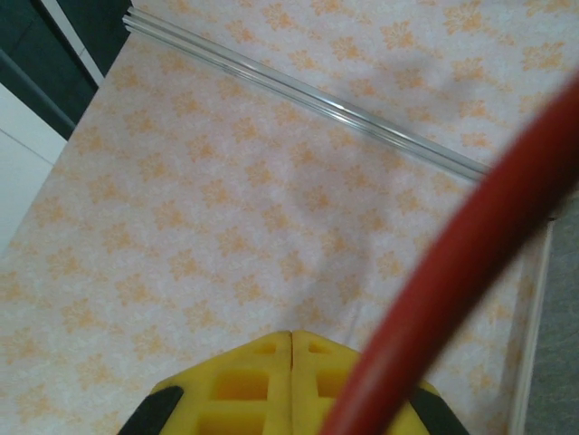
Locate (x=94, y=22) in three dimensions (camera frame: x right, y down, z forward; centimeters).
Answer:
(-153.3, -148.2, 270.2)

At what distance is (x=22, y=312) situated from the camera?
570 mm

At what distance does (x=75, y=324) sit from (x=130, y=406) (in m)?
0.162

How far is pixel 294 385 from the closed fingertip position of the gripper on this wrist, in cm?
3.0

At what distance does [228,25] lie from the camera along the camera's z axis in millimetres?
630

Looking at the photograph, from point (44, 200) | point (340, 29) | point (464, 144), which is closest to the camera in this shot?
point (340, 29)

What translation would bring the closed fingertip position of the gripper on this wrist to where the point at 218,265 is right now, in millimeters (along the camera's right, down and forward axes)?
(-136, 56, 548)

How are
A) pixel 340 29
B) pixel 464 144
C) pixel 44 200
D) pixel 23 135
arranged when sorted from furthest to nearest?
pixel 23 135, pixel 464 144, pixel 44 200, pixel 340 29

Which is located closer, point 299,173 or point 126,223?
point 126,223

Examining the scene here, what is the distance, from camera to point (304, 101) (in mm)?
714

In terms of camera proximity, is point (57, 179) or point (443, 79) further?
point (57, 179)

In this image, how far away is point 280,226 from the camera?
2.218 feet

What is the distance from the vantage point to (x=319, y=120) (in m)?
0.731

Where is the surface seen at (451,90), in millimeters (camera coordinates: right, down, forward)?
(265, -207, 586)

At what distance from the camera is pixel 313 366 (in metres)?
0.071

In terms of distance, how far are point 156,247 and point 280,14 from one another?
1.461 feet

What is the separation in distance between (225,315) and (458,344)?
18.08 inches

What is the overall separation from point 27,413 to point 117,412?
0.130m

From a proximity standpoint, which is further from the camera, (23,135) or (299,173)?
(23,135)

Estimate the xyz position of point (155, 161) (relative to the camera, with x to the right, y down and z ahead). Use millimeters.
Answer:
(-256, -98, 654)

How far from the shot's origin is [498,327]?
0.719 m

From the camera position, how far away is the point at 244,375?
7.0 cm

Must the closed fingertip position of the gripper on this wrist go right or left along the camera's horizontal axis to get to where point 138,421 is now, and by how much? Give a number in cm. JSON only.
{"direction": "left", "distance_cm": 2.4}

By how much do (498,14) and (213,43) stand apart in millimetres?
486

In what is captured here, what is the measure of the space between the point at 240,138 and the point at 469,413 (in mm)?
692

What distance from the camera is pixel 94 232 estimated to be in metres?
0.613

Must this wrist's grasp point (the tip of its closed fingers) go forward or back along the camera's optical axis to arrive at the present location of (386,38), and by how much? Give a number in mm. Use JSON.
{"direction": "forward", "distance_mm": 444}
